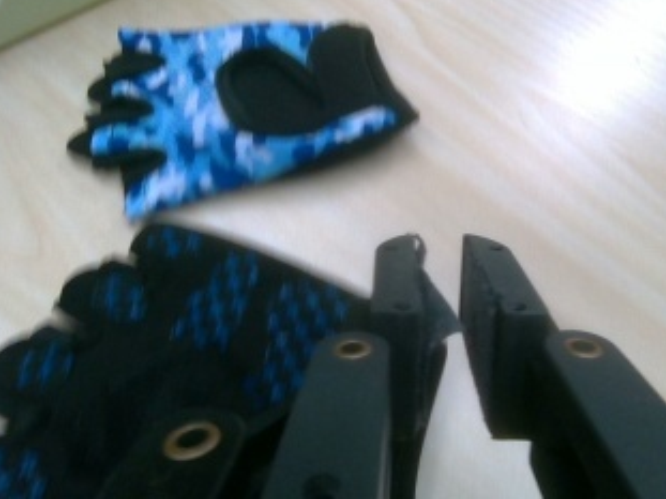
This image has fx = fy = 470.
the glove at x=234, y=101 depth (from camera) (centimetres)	18
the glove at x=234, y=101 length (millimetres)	124
